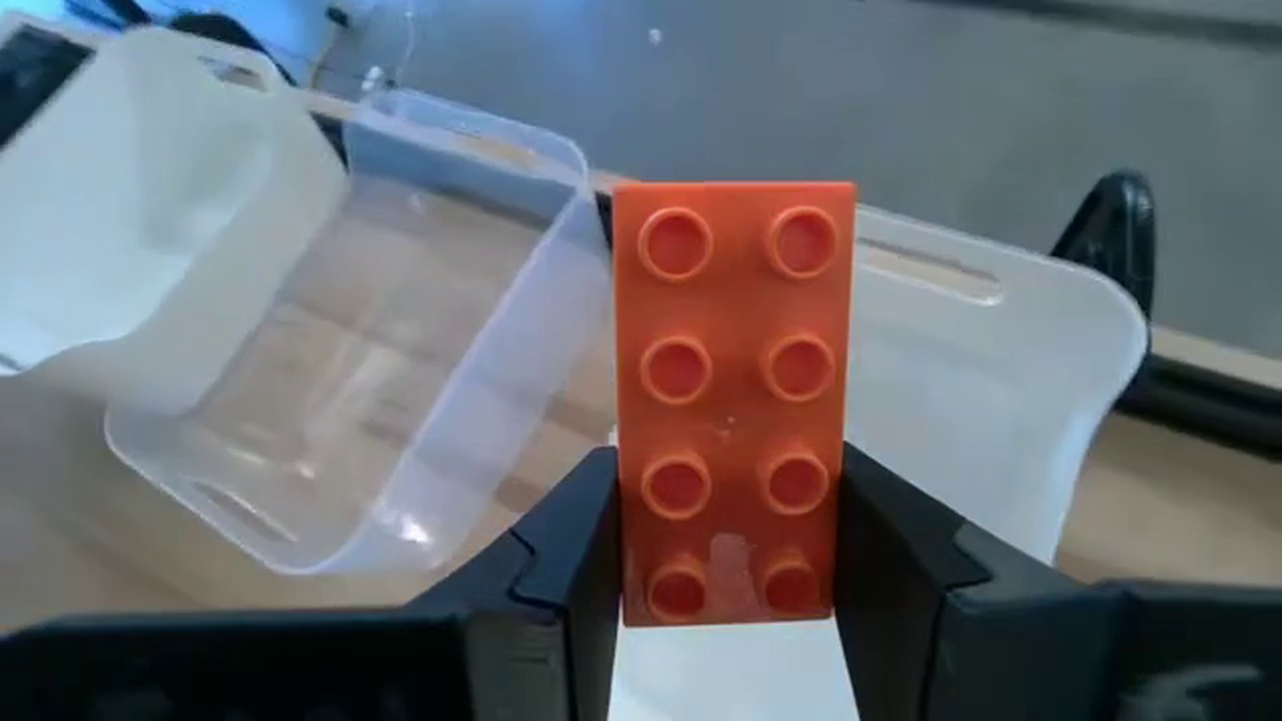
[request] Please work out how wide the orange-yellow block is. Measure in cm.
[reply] Approx. 3.0 centimetres.
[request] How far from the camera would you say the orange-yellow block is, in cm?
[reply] Approx. 8.3 centimetres.
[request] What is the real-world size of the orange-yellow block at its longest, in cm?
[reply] Approx. 6.0 centimetres.
